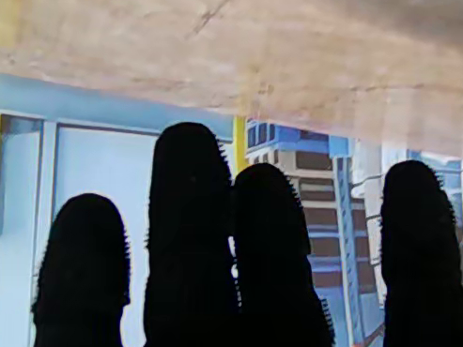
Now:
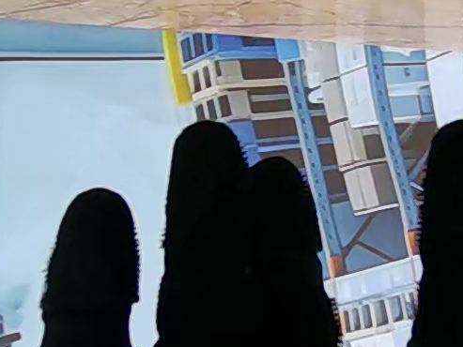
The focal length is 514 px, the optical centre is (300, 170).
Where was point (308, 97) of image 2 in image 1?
[351, 191]
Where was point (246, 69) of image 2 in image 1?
[300, 160]
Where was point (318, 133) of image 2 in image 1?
[356, 226]
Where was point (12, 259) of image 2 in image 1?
hidden
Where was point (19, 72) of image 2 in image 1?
[110, 140]
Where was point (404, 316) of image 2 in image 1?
out of view
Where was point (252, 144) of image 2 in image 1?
hidden
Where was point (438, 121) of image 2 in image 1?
out of view
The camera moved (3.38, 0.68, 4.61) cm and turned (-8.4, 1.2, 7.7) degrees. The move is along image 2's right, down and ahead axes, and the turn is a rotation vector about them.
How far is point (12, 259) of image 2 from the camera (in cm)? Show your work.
Match in image 1: hidden, so can't triangulate
Estimated depth ≈ 36.9 cm
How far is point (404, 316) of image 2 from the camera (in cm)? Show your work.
Match in image 1: out of view, so can't triangulate
Estimated depth ≈ 50.6 cm
